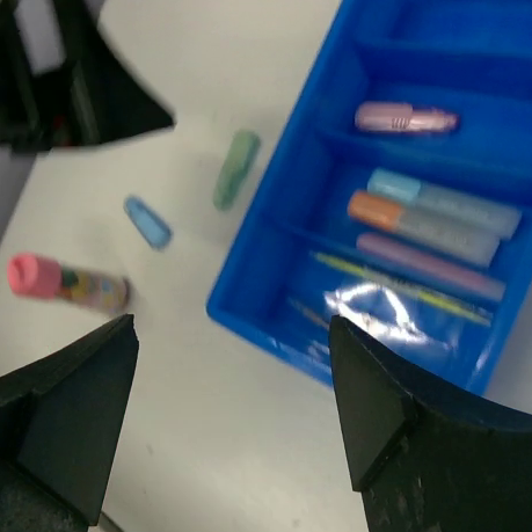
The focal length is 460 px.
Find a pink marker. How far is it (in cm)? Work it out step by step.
Pixel: (376, 115)
Edges: (356, 117), (458, 117)
Span in the image = 458 - 356 = 102 px
Physical span ≈ 8.3 cm
Depth = focal length × physical span / span in the image = 460 × 8.3 / 102 = 37.4 cm
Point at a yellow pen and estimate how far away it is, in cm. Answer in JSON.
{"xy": [436, 299], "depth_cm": 33.9}
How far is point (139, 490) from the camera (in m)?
0.446
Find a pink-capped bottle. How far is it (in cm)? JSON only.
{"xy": [36, 276], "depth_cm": 41.1}
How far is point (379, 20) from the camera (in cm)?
39.5
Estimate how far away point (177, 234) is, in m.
0.498
